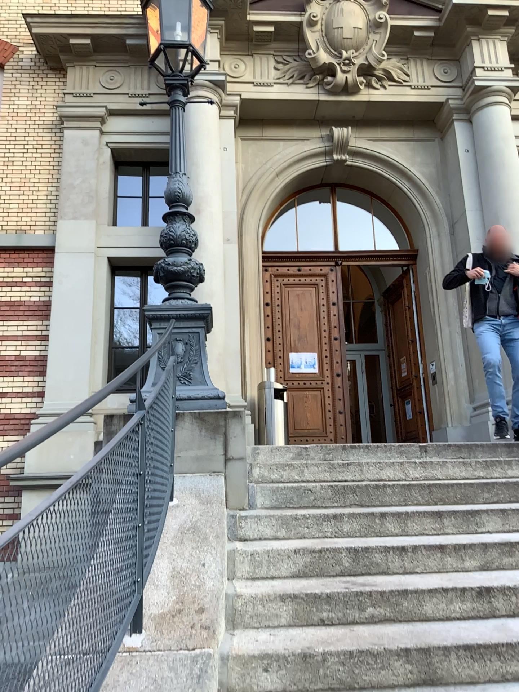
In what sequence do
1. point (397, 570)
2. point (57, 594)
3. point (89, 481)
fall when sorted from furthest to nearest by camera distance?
point (397, 570) → point (89, 481) → point (57, 594)

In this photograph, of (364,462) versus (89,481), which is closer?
(89,481)

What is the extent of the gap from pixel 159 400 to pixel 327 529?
1243 mm

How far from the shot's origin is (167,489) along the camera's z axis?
2.48 m

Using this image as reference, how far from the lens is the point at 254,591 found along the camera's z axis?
8.11 feet

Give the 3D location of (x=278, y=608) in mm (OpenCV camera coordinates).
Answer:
(83, 1113, 2369)

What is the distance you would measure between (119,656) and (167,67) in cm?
422

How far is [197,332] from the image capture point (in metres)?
3.94

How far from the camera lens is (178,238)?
414cm

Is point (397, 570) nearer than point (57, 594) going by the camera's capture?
No

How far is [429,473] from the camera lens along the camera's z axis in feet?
12.2

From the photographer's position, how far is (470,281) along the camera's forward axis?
4797mm

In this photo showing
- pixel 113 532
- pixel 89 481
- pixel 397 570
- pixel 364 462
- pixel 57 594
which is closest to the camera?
pixel 57 594

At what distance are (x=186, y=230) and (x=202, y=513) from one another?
6.87ft

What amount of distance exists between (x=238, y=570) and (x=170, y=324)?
1770 mm

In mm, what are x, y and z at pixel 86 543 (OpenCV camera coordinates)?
(-491, 585, 1640)

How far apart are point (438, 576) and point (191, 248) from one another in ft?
8.83

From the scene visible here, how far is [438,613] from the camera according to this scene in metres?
2.38

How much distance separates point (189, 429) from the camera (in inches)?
138

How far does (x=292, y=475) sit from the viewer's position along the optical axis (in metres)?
3.62

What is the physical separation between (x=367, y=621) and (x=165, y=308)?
2.38 meters

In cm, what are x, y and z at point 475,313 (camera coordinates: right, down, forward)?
(180, -21, 475)
